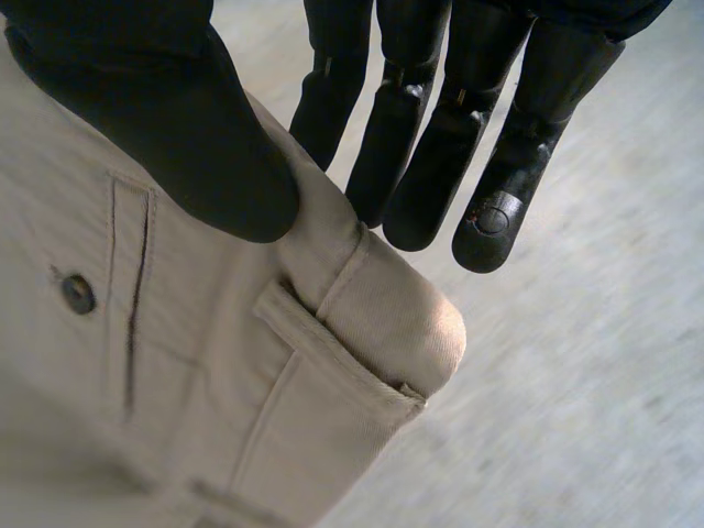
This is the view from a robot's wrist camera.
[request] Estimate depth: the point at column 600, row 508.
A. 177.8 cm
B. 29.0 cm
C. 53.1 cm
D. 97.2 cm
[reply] C
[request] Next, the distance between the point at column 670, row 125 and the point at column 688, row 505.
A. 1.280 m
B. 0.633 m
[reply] B
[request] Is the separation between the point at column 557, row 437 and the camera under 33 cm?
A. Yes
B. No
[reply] B
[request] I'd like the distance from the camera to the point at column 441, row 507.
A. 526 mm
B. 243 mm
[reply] A
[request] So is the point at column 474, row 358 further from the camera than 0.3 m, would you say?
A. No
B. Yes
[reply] B
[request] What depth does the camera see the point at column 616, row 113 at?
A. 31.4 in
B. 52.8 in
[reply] A
